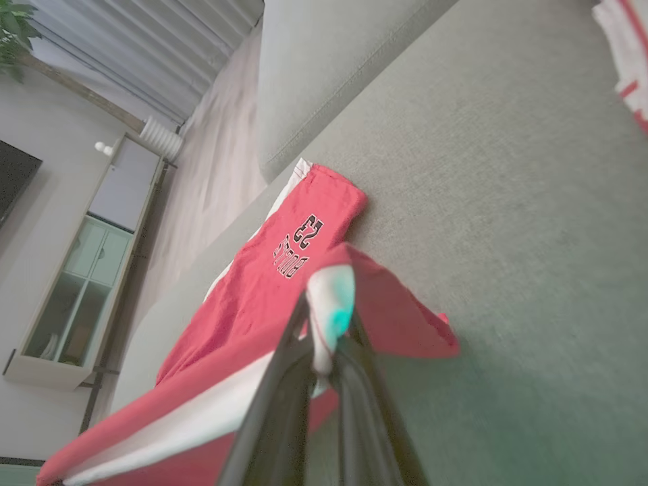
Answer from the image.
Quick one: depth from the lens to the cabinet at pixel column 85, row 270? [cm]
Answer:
203.3 cm
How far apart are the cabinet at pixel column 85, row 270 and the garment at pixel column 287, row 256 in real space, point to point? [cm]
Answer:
225.6 cm
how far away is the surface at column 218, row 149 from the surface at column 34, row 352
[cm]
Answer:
162.1 cm
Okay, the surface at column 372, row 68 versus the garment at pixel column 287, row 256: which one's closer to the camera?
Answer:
the garment at pixel column 287, row 256
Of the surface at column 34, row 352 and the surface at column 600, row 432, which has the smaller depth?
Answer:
the surface at column 600, row 432
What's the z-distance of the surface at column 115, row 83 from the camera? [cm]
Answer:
352.0 cm
